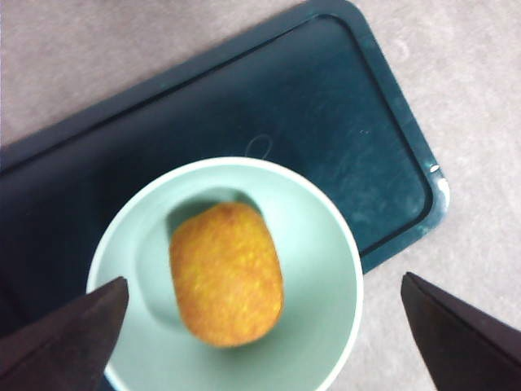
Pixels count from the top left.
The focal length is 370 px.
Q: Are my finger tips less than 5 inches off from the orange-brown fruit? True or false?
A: true
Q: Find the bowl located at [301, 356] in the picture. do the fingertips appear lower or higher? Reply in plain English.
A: In the picture, the fingertips appear higher than the bowl located at [301, 356].
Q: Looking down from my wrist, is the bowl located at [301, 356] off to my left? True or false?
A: false
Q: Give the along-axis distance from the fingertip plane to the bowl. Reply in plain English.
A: 1.7 inches in the pointing direction.
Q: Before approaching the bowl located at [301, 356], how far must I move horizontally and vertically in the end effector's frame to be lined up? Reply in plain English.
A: It's 0.7 inches right and 2.8 inches down.
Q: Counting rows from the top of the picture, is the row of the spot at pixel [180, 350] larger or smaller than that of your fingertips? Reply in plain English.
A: The row number is larger for the spot at pixel [180, 350].
